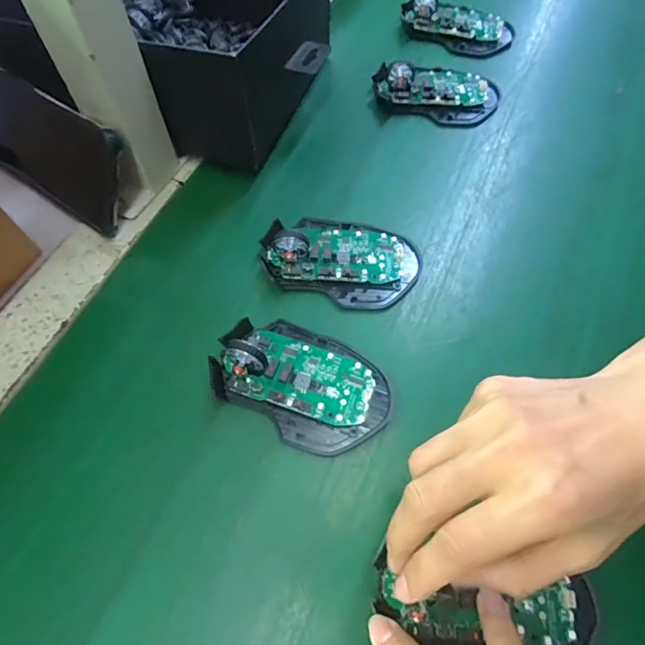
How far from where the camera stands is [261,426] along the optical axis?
11.26 inches

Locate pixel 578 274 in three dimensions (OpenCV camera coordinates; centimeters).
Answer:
(20.1, -3.7, 35.7)

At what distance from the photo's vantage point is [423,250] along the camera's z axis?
0.353 meters

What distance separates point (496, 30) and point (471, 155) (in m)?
0.188

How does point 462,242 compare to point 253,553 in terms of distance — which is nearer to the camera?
point 253,553

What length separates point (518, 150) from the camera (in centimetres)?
42.3

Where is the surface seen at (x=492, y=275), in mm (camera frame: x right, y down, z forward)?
(130, -36, 349)

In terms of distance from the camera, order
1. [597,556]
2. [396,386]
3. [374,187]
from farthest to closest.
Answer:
[374,187], [396,386], [597,556]

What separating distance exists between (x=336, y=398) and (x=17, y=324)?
0.232m

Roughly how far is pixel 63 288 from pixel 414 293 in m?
0.259

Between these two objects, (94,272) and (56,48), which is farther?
(94,272)

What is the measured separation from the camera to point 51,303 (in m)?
0.330

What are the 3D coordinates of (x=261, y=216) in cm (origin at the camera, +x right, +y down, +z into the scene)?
(-5.1, -8.8, 37.8)

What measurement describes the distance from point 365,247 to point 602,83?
34.8 cm

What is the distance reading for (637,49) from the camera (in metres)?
0.516

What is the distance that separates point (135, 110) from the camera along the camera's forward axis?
1.046 ft

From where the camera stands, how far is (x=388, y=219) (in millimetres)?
373

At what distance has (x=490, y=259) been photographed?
0.356 metres

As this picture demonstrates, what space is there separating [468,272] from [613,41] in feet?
1.307

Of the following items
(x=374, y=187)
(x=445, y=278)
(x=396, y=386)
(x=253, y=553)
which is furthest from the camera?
(x=374, y=187)

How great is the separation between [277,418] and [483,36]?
462mm

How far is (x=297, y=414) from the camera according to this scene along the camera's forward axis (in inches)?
11.27
